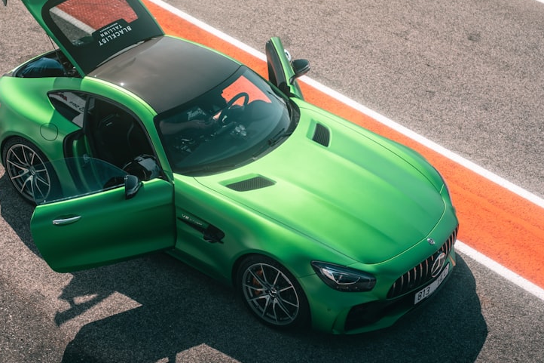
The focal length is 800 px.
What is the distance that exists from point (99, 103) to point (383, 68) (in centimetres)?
414

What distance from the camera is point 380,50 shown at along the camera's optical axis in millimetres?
9892

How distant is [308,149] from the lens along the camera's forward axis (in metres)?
6.55

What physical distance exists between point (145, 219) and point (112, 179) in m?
0.39

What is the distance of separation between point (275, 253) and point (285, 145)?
3.83 feet

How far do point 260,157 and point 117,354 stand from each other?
6.17ft

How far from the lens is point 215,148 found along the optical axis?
20.8ft

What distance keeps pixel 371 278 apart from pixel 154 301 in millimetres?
1840

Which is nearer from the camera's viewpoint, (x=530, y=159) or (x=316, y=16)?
(x=530, y=159)

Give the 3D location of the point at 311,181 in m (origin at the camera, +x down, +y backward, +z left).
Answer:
(0.00, -6.23, -0.31)

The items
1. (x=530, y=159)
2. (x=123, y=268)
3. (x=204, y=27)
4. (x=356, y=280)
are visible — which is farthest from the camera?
(x=204, y=27)

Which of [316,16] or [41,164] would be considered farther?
[316,16]

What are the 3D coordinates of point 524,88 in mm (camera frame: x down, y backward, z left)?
(-1072, -9327, -2919)

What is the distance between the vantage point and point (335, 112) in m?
8.82

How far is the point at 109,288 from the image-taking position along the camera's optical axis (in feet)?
21.5

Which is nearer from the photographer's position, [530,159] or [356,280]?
[356,280]

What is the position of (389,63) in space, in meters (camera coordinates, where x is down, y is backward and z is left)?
(-1.42, -9.66, -1.42)

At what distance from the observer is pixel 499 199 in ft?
25.3

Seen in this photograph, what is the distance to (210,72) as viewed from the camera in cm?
680

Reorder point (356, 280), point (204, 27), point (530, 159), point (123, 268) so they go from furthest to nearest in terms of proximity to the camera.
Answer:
1. point (204, 27)
2. point (530, 159)
3. point (123, 268)
4. point (356, 280)

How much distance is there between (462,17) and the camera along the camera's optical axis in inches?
417

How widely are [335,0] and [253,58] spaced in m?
1.86

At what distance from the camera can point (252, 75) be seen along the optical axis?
23.4ft
